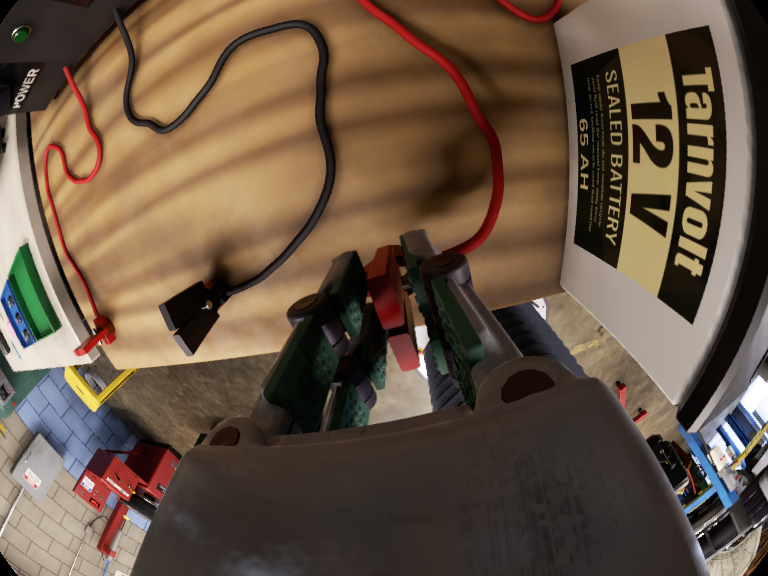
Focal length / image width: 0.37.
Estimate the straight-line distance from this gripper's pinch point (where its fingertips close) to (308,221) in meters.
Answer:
0.110

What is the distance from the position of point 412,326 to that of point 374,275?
41 millimetres

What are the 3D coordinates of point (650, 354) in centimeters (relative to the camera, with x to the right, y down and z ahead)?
(15.6, 3.9, 10.9)

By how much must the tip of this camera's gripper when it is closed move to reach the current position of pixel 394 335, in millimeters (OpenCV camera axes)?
(0, 12, -17)

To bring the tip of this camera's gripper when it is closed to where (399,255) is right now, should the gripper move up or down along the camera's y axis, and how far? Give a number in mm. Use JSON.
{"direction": "up", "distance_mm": 24}

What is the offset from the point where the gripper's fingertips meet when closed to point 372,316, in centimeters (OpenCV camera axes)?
(-1.0, 0.7, 0.6)

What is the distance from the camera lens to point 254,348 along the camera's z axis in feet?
0.861

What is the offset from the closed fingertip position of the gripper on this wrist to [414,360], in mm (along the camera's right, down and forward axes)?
(9, 25, -10)

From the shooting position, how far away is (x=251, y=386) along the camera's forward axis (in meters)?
1.511

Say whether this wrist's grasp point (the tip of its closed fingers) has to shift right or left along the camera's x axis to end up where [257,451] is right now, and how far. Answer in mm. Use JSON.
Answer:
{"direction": "left", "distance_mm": 26}

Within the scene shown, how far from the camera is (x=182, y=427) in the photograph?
1.839 m

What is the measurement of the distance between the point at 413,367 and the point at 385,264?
0.155ft

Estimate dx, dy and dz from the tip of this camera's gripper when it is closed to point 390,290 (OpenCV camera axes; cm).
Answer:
(-0.2, -0.6, -2.4)

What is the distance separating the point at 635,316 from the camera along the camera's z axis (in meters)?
0.124

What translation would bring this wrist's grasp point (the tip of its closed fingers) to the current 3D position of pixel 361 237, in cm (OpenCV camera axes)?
(-2.2, -4.6, 8.3)

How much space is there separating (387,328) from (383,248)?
0.169ft

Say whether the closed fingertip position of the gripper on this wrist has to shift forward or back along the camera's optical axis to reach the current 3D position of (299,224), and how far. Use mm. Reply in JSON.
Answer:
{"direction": "forward", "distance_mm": 79}

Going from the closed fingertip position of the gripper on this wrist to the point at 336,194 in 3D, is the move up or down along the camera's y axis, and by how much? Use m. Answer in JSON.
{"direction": "up", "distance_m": 0.076}

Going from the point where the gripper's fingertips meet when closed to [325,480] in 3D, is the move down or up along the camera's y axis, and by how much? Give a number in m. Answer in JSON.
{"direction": "down", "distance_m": 0.019}

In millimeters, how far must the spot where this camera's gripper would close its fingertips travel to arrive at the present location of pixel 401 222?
96
